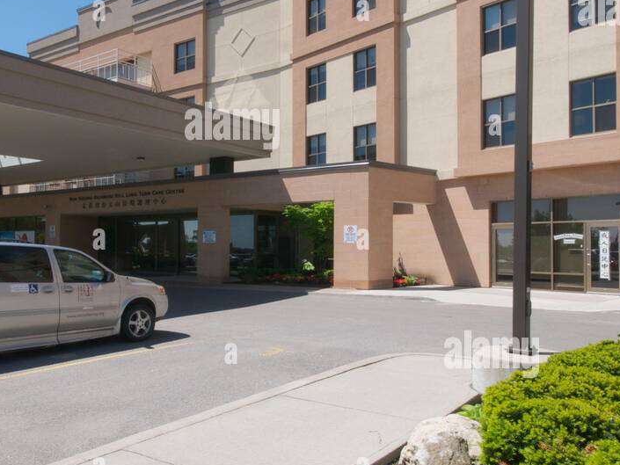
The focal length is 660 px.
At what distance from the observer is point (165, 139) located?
20.2 meters

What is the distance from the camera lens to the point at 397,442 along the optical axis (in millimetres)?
5756

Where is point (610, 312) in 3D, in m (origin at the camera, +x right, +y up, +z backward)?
(7.30, -1.88, -17.51)

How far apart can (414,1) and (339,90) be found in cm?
510

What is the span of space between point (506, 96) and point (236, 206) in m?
10.7

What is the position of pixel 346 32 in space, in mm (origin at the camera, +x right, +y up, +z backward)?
(1584, 8939, -29020)

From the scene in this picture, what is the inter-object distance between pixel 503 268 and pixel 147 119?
1399cm

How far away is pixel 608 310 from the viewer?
58.7ft

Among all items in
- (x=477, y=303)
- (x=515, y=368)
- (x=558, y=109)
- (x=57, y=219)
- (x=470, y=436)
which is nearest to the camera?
(x=470, y=436)

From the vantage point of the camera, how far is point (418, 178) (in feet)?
83.0

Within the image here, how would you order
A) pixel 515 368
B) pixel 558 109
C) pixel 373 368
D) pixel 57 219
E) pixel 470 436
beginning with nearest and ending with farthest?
pixel 470 436 < pixel 515 368 < pixel 373 368 < pixel 558 109 < pixel 57 219

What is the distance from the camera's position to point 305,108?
31162 millimetres

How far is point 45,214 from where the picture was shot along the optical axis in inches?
1270

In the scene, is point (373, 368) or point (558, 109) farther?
point (558, 109)

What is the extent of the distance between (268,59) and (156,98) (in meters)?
15.2

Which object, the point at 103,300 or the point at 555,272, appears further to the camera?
the point at 555,272

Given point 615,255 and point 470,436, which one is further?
point 615,255

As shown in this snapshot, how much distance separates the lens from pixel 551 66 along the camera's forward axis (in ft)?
75.0

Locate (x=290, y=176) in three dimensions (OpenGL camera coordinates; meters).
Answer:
(-0.75, 2.11, -24.37)

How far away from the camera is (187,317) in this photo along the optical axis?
14.9 meters

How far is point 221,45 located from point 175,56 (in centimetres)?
335

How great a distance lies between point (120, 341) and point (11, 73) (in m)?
7.37

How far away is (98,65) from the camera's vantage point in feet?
123
